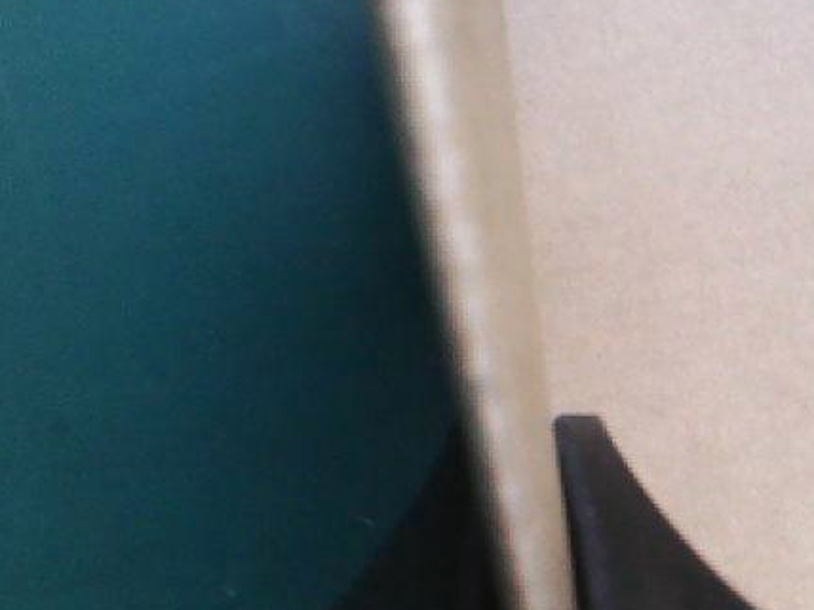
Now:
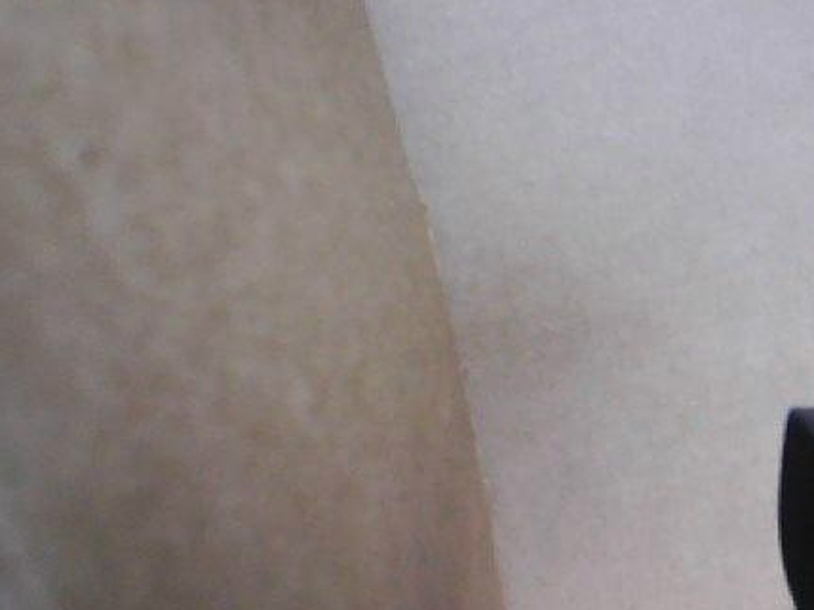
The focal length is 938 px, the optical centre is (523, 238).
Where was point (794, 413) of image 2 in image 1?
on the gripper
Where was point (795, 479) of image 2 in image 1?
on the gripper
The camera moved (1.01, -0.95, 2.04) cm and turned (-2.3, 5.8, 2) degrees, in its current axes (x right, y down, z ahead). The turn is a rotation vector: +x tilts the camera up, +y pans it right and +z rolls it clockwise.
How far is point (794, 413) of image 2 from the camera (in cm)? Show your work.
In image 1: it moves with the camera, so can't triangulate
Estimated depth: about 11.6 cm
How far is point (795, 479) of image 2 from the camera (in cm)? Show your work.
In image 1: it moves with the camera, so can't triangulate
Estimated depth: about 11.4 cm
